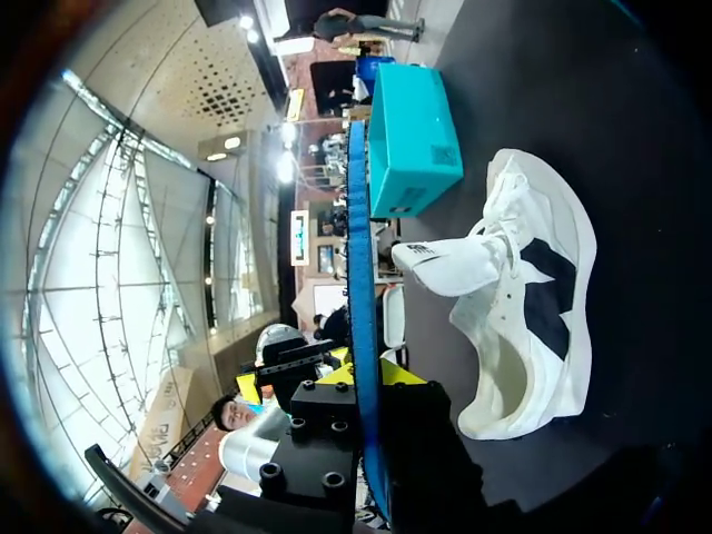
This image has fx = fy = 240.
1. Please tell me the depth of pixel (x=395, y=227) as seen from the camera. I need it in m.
2.23 meters.
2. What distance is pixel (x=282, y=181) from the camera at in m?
5.77 meters.
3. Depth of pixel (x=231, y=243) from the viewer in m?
5.55 meters.
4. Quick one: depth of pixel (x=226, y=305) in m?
5.42 meters.
